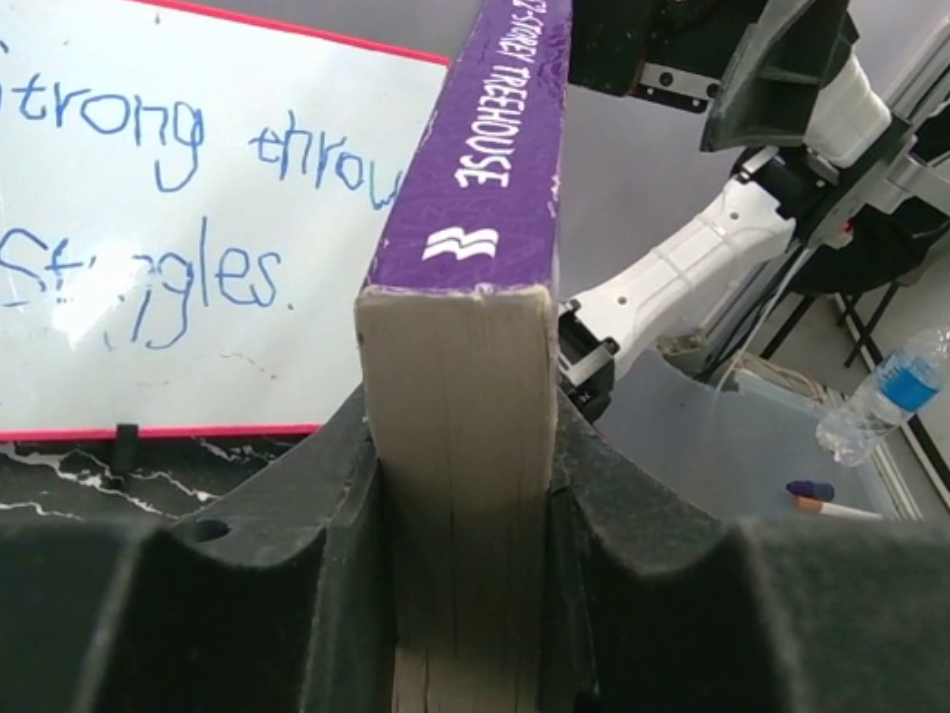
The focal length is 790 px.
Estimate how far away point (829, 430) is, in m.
0.951
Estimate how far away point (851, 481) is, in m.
0.909
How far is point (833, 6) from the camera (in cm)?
27.4
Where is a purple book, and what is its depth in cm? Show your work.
Location: (455, 300)
Endpoints: (356, 312), (553, 319)
Span in pixels = sqrt((553 - 356)^2 + (319 - 312)^2) = 197 px
True span ≈ 2.0 cm
Distance from the camera = focal length * true span / span in pixels = 790 * 2.0 / 197 = 8.0 cm
